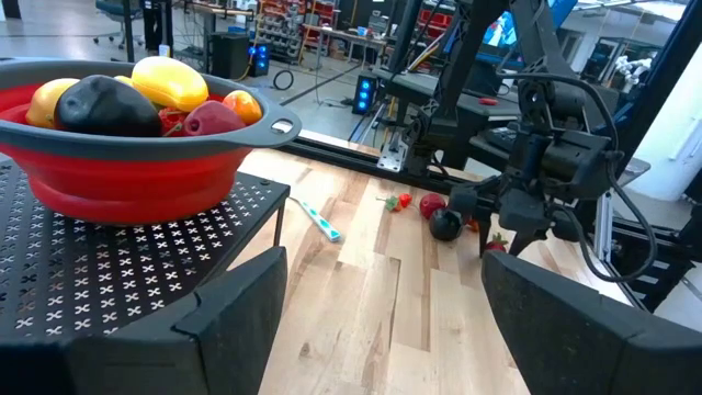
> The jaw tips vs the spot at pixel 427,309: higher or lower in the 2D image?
The jaw tips are higher in the 2D image.
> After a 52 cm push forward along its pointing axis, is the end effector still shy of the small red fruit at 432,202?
Nope.
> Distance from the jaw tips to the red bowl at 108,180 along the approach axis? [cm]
Approx. 9.0 cm.
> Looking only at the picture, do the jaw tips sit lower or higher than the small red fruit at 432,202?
In the picture, the jaw tips appear lower than the small red fruit at 432,202.
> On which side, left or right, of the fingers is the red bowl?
Going by the photo, left.
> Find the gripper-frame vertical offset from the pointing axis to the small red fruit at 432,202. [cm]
Move the gripper 12.2 cm down.
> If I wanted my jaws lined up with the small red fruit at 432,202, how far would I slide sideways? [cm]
Looks like 10.2 cm right.
